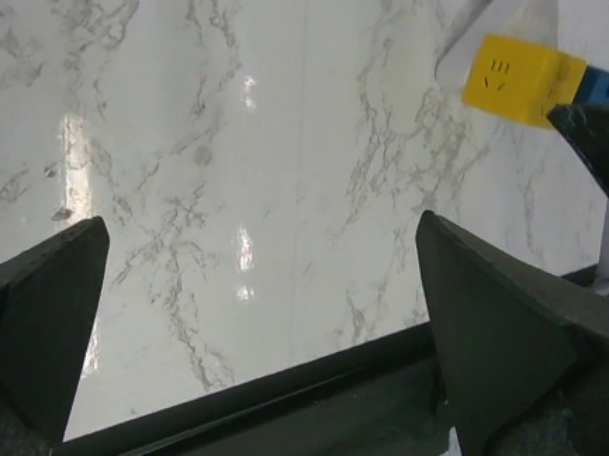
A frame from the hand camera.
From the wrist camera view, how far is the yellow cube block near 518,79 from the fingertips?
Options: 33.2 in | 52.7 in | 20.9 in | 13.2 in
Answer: 13.2 in
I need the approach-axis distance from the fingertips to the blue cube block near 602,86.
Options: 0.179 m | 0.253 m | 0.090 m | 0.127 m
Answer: 0.253 m
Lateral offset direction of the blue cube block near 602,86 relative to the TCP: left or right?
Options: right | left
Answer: right
